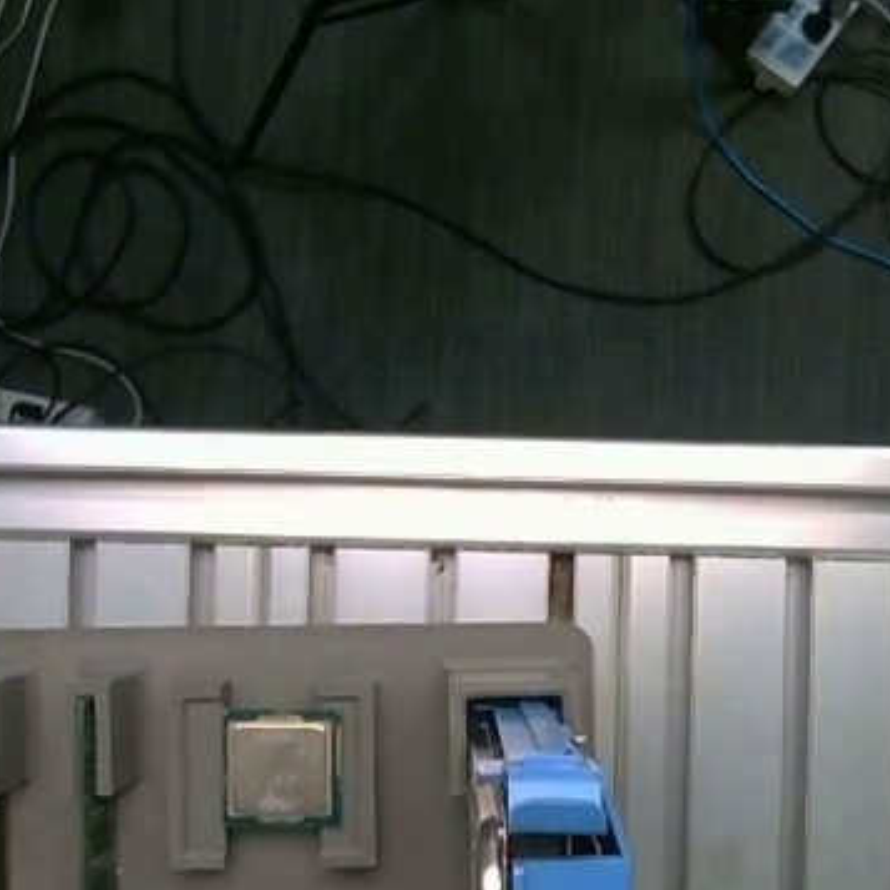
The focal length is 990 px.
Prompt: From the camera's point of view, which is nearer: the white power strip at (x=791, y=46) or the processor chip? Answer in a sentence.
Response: The processor chip is closer.

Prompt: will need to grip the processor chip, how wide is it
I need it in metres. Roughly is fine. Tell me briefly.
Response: 0.03 meters wide.

